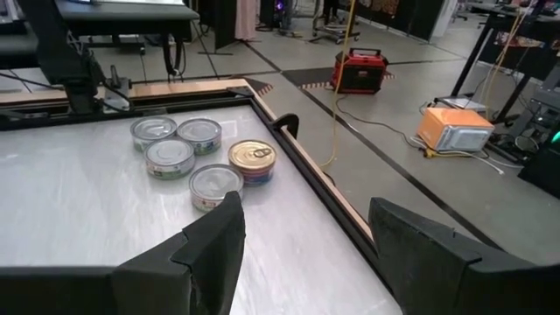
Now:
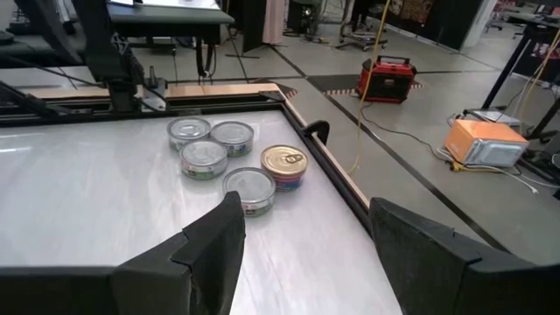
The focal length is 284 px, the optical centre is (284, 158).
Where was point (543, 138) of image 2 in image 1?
[507, 122]
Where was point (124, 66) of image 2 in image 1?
[83, 66]
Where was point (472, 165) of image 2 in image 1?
[443, 151]
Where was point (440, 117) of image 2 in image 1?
[413, 106]
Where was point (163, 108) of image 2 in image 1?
[126, 108]
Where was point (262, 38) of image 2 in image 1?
[234, 33]
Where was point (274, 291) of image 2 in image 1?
[244, 286]
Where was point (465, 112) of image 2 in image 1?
[436, 100]
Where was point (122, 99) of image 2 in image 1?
[82, 101]
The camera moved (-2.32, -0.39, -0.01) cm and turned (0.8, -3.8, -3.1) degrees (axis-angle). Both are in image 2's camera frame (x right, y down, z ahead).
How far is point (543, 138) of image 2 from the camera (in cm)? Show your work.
Match in image 1: (507, 122)
Lens distortion: small
With the camera's turn undone = (507, 122) rotated by (-0.8, 3.8, 3.1) degrees = (540, 137)
Disparity in x = 540 − 543 = -3 px, too small to triangulate
Depth ≈ 255.8 cm
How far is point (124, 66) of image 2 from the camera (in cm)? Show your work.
Match in image 1: (83, 66)
Lens distortion: small
With the camera's turn undone = (83, 66) rotated by (-0.8, 3.8, 3.1) degrees = (116, 64)
Disparity in x = 116 − 124 = -8 px, too small to triangulate
Depth ≈ 56.8 cm
